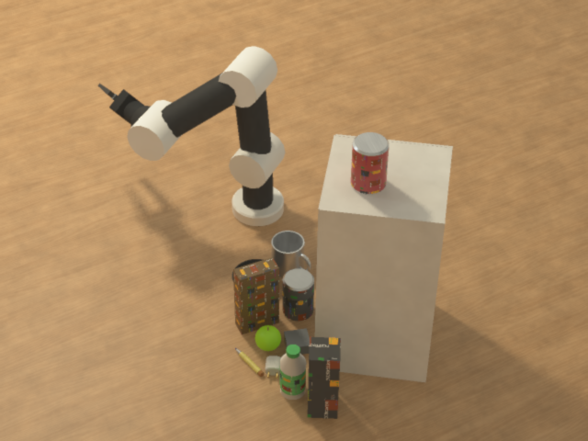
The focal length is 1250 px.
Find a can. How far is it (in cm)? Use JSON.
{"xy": [298, 294], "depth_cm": 290.3}
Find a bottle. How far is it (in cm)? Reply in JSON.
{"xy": [292, 373], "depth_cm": 273.3}
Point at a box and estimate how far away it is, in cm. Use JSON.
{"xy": [323, 377], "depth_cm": 266.2}
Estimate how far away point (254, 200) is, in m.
3.19
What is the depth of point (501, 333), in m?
2.95
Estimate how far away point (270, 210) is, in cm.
320.4
